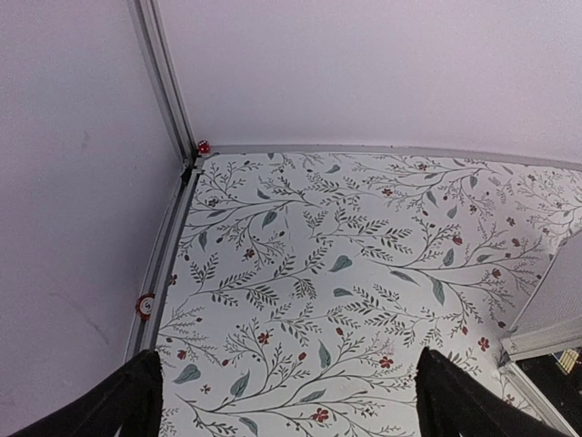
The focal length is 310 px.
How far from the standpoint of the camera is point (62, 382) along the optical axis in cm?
22.7

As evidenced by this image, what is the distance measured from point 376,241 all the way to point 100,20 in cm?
44.8

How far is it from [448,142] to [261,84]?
0.352m

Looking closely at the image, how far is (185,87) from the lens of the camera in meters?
0.462

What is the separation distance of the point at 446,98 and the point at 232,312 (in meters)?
0.459

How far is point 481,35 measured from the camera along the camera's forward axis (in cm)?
35.0

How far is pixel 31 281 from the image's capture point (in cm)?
21.0

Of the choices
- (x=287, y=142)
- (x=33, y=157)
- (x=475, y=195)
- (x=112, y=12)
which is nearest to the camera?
(x=33, y=157)

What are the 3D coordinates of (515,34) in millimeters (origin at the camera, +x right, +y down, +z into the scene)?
(349, -277, 332)

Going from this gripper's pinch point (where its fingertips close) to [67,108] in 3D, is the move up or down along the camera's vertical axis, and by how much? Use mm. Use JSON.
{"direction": "up", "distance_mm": 160}

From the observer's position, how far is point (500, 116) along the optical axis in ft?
1.489

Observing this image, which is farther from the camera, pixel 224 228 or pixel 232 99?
pixel 232 99

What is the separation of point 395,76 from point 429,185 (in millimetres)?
179

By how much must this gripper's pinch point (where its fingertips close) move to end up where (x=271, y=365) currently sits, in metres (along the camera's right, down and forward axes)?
(-0.018, 0.110, 0.213)

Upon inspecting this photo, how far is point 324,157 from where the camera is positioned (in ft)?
1.646

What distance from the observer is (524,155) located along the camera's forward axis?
1.649 feet

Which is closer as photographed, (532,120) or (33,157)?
(33,157)

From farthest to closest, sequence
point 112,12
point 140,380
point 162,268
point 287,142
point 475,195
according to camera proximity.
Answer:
1. point 287,142
2. point 475,195
3. point 162,268
4. point 112,12
5. point 140,380

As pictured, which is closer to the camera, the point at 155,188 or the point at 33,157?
the point at 33,157

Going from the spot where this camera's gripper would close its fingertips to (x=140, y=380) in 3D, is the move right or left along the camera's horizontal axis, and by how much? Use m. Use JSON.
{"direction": "left", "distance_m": 0.045}

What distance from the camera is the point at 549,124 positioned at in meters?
0.441

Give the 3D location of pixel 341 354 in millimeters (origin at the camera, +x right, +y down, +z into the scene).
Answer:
(58, 152, 310)

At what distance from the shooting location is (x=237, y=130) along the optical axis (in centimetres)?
53.0

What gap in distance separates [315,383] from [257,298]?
0.120 m

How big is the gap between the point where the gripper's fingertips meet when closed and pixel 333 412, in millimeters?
238

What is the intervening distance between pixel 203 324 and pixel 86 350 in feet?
0.476

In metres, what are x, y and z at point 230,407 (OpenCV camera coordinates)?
(-0.060, 0.202, 0.278)
